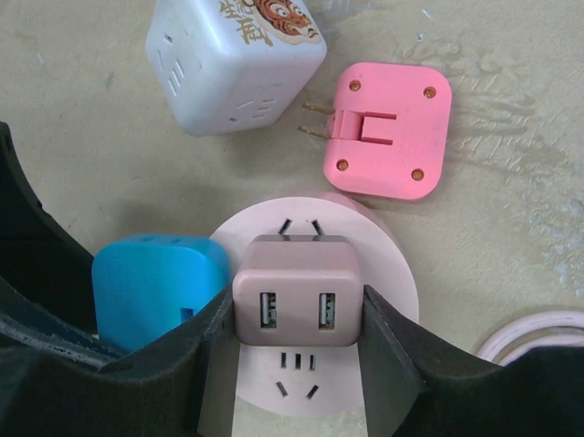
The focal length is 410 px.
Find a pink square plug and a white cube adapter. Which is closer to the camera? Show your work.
Pink square plug: at (388, 129), depth ≈ 19.3 cm
White cube adapter: at (230, 54), depth ≈ 14.9 cm
Comparison: 14.9 < 19.3
Closer to the camera: white cube adapter
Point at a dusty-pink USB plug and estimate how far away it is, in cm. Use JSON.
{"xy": [297, 292], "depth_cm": 12.2}
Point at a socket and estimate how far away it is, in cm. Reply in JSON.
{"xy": [383, 260], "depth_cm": 16.4}
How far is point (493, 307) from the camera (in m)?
0.194
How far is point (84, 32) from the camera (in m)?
0.248
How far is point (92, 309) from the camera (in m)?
0.194
